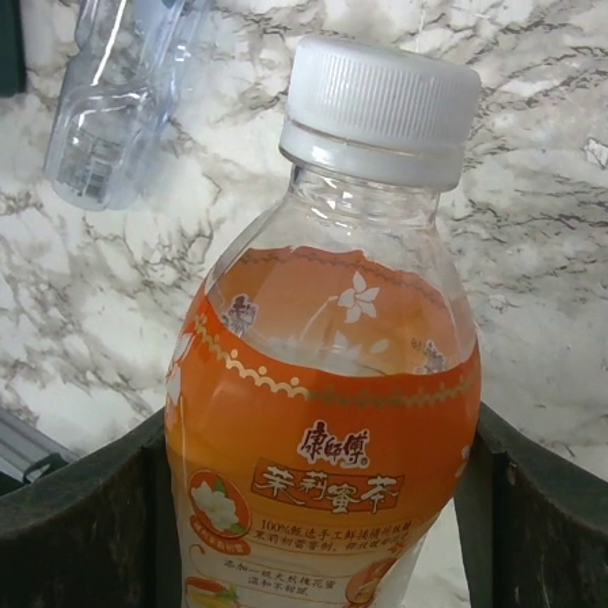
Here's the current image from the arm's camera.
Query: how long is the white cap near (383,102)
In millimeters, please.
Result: 31mm
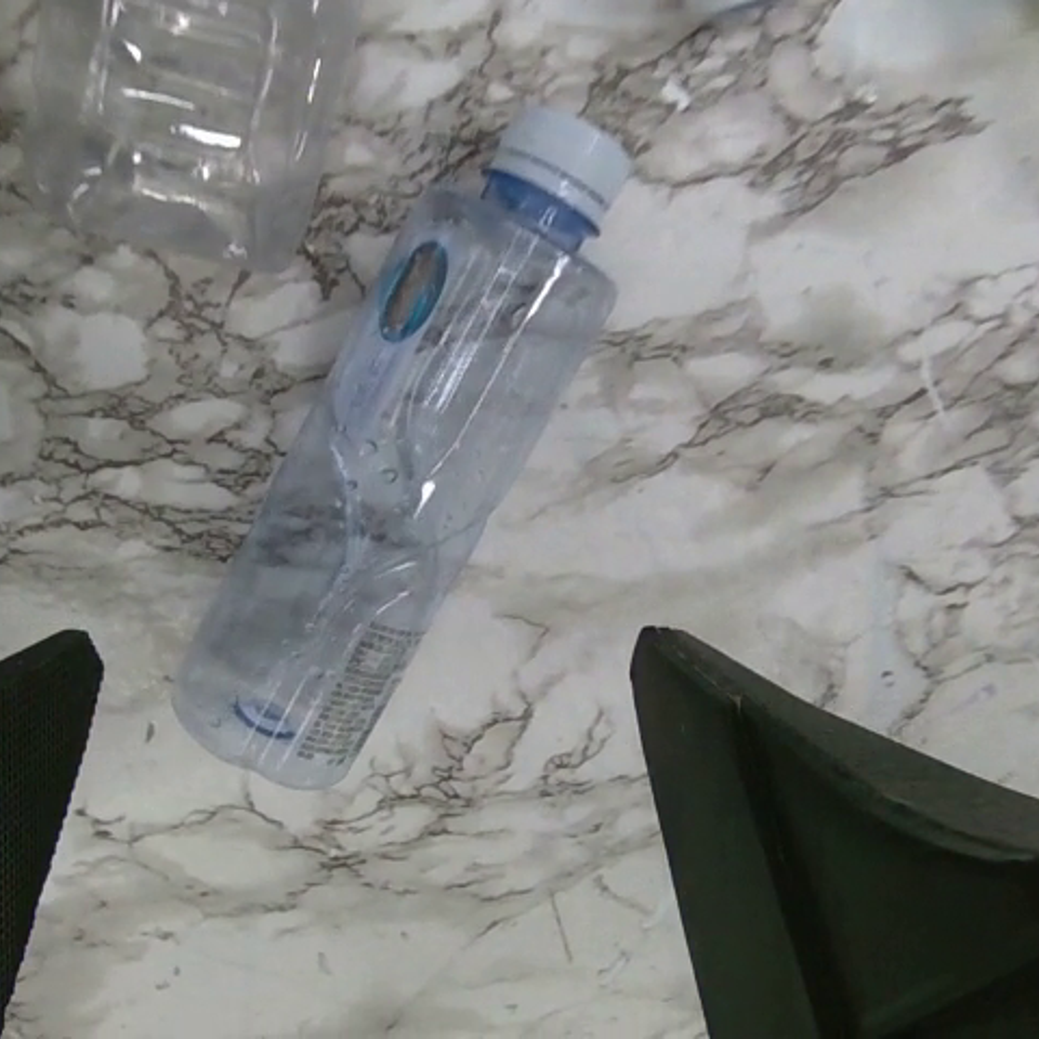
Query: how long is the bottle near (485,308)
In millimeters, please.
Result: 177mm
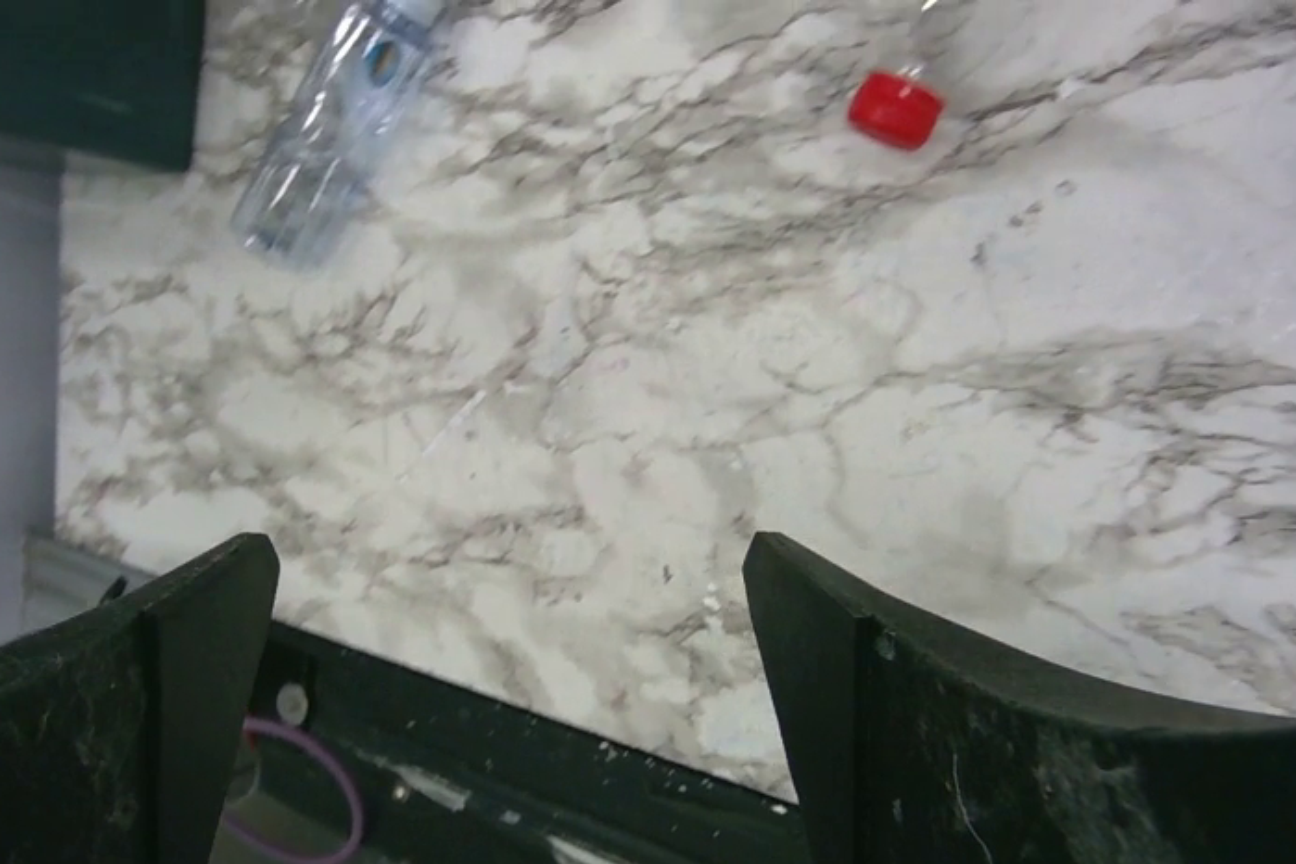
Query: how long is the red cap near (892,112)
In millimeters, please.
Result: 31mm
